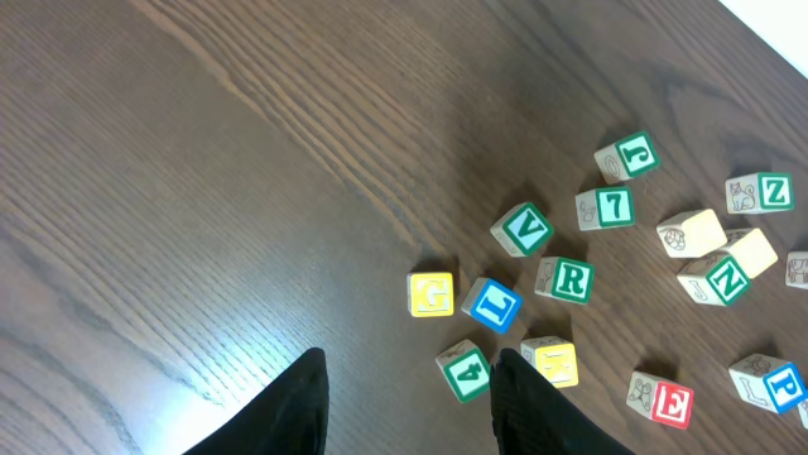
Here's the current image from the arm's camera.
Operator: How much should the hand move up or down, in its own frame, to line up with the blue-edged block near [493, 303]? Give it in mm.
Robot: 106 down
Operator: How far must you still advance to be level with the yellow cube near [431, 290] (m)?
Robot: 0.172
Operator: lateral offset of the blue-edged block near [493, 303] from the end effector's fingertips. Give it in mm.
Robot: 62 to the right
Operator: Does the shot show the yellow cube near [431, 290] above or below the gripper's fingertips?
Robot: above
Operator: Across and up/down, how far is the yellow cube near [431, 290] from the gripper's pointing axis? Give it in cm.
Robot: 1.7 to the right, 9.6 down
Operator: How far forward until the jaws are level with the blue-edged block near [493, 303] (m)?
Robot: 0.170
